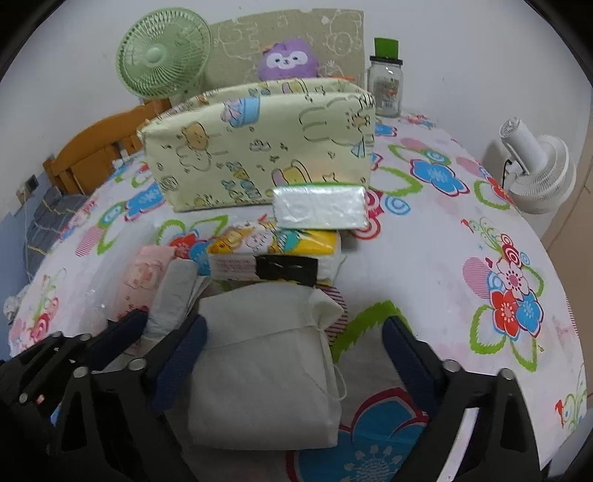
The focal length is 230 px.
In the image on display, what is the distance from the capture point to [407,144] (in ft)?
0.975

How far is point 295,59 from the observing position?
0.366 m

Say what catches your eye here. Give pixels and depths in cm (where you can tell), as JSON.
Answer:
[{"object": "white tissue pack", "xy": [320, 211], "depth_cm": 12.3}, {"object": "white drawstring bag", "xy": [267, 363], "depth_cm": 9.3}, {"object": "pale yellow cartoon-print fabric box", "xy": [259, 148], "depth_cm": 15.9}, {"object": "yellow tissue pack", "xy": [276, 248], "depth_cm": 12.1}, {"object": "floral tablecloth", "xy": [463, 241], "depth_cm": 16.0}, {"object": "white fan", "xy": [537, 167]}]

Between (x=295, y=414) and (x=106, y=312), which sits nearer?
(x=295, y=414)

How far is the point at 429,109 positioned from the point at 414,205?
526mm

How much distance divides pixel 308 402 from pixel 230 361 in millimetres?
42

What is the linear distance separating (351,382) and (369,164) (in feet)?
0.517

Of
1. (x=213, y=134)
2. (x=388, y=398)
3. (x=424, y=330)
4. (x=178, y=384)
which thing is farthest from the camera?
(x=213, y=134)

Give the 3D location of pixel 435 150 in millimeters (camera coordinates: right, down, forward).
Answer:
(223, -165, 286)

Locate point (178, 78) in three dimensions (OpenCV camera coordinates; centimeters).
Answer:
(-23.2, -34.9, 30.8)

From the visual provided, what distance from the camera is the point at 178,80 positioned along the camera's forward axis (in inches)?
12.36

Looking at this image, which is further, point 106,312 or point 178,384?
point 106,312

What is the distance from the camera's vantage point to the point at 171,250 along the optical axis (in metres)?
0.170

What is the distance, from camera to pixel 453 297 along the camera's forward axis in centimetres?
12.9

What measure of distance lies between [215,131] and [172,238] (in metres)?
0.105

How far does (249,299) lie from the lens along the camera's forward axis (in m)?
0.119

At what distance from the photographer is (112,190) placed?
0.298 meters

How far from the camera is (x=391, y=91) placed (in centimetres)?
35.4
